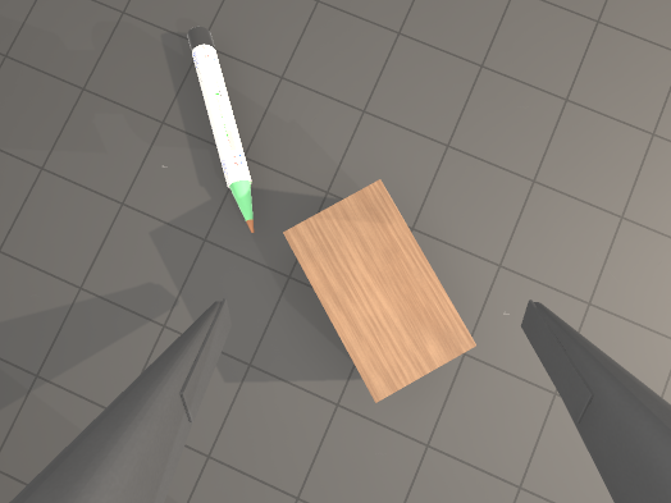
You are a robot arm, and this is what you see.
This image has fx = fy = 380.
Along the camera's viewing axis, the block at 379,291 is 182 mm out.
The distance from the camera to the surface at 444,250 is 233 mm.
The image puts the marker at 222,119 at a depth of 235 mm.
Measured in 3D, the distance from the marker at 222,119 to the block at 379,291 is 143 mm.
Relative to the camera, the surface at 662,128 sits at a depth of 235 mm.
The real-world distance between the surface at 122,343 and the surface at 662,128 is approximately 362 mm.
